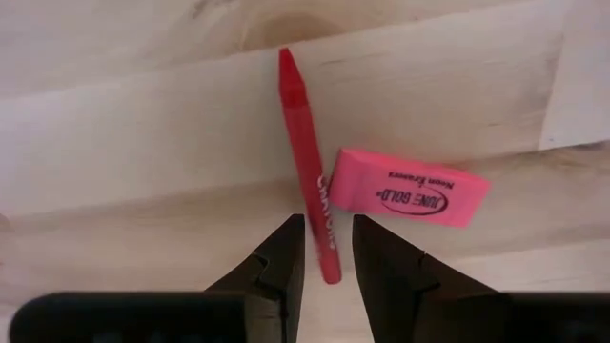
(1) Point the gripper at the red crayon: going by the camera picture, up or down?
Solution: up
